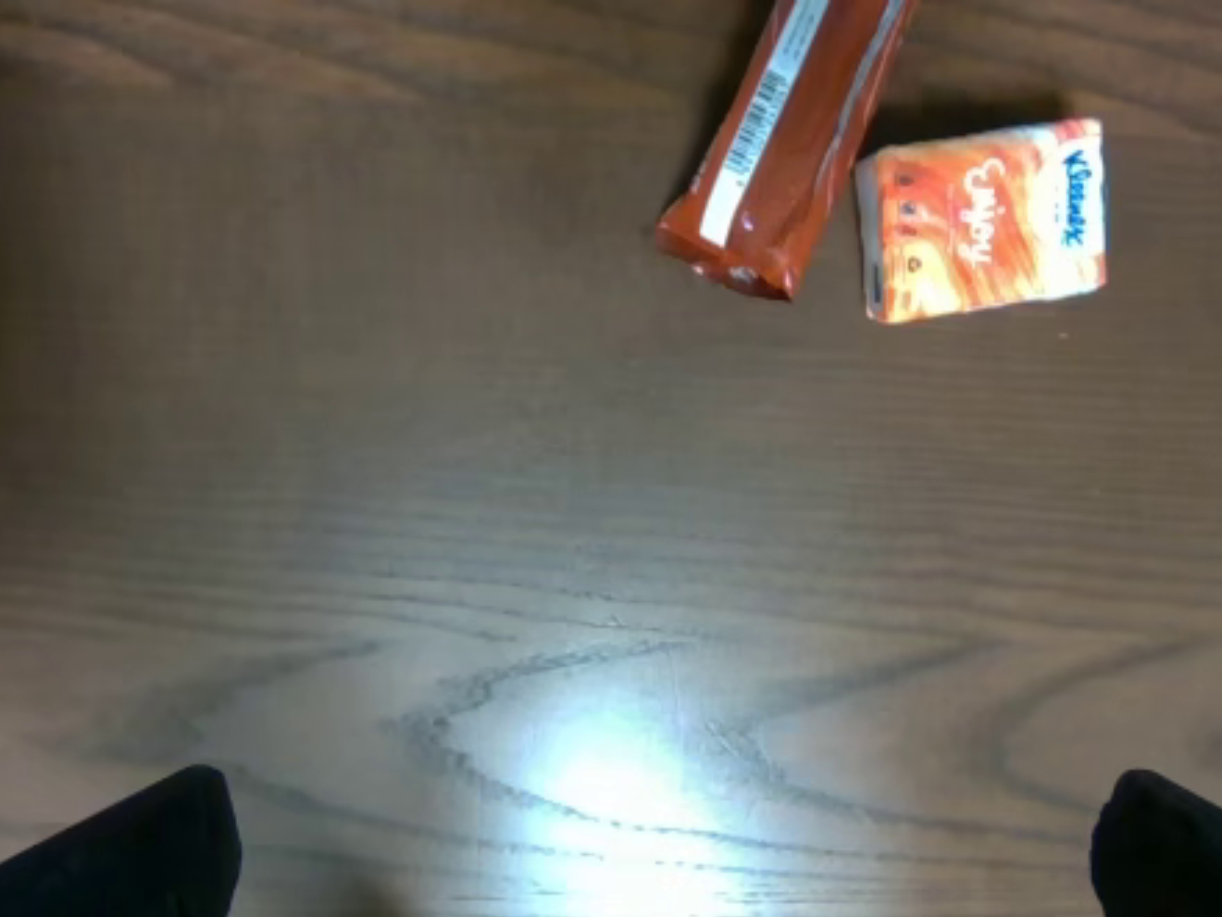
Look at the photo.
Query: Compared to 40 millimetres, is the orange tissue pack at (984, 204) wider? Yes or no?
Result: yes
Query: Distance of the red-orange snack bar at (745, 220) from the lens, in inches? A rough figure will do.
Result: 11 inches
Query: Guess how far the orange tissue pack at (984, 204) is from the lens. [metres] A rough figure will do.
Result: 0.28 metres
